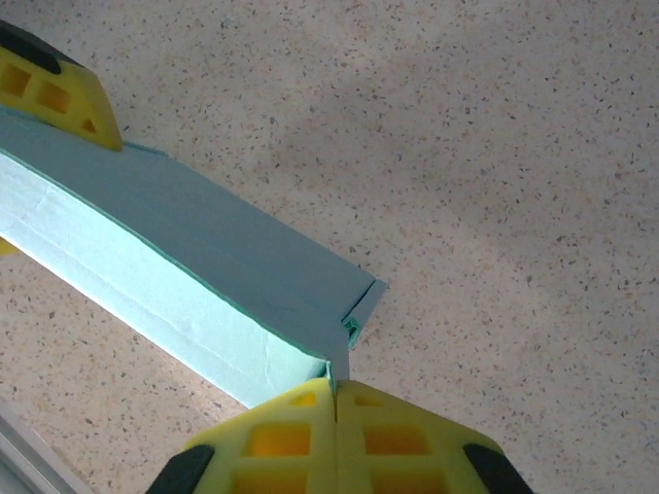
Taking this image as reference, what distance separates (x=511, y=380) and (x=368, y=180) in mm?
153

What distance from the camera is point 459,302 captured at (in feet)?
0.821

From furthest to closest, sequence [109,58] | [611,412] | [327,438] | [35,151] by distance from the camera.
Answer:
[109,58] > [611,412] > [35,151] > [327,438]

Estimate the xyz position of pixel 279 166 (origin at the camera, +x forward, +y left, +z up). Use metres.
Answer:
(0.258, 0.033, 0.054)

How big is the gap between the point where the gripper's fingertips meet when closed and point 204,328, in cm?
5.5

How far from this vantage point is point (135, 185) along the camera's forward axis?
0.493 feet

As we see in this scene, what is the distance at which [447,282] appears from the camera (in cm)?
25.1

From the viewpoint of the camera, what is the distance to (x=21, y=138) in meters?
0.136

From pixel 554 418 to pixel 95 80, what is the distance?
30.7cm

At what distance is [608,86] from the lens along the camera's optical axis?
0.249 m

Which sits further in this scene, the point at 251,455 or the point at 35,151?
the point at 35,151

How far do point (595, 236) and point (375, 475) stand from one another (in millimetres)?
250

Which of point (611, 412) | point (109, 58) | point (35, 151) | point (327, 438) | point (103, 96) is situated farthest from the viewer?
point (109, 58)

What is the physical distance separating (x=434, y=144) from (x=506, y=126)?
47 mm

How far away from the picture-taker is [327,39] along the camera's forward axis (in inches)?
10.18

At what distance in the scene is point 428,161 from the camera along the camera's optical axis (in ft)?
0.832

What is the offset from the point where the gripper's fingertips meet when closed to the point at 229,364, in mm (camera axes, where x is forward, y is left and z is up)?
(33, 33, -1)

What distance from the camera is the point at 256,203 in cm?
25.8

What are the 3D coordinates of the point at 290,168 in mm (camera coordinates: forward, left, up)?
(258, 26, 53)

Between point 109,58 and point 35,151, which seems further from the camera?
point 109,58

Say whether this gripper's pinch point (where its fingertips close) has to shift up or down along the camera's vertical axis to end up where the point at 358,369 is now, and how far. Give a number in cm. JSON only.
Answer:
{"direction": "down", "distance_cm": 4.0}

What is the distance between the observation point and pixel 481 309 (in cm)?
25.0

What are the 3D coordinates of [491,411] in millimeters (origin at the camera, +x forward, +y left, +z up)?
(248, -99, -99)

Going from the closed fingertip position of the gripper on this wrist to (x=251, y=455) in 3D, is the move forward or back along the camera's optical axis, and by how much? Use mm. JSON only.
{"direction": "back", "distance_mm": 27}

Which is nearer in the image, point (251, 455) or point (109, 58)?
point (251, 455)

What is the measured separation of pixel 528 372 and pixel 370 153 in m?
0.168

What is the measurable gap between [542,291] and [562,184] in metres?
0.068
